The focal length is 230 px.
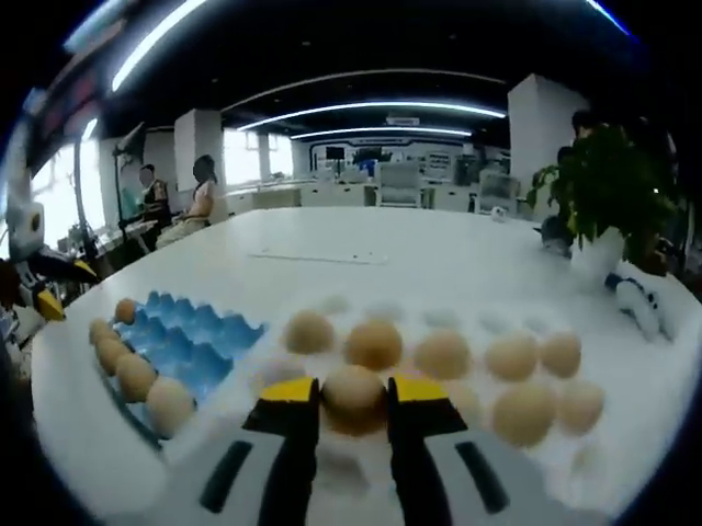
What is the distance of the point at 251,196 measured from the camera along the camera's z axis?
2806 mm

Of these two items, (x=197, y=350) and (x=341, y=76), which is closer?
(x=197, y=350)

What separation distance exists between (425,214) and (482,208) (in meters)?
1.853

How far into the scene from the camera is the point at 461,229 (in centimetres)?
60.3

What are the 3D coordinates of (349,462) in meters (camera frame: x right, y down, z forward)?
(-0.002, 0.096, 0.085)

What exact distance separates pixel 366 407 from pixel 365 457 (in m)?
0.029

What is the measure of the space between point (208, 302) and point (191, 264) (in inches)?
8.64

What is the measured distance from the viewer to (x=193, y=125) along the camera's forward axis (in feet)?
8.705

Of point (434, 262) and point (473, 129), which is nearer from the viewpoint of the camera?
point (434, 262)

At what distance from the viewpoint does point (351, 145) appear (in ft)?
19.885

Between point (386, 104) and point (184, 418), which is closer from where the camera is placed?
point (184, 418)

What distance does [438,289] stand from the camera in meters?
0.299

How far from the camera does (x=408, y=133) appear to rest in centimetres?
549.0

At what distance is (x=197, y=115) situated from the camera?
2652 millimetres

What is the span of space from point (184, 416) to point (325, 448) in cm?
9.1

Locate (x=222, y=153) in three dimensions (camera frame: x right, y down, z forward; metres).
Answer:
(-2.607, -2.310, 3.559)

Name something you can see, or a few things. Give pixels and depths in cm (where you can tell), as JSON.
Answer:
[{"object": "white tray", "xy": [587, 460]}, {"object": "blue egg tray", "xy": [188, 340], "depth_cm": 16.6}]

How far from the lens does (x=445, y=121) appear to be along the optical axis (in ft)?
16.437
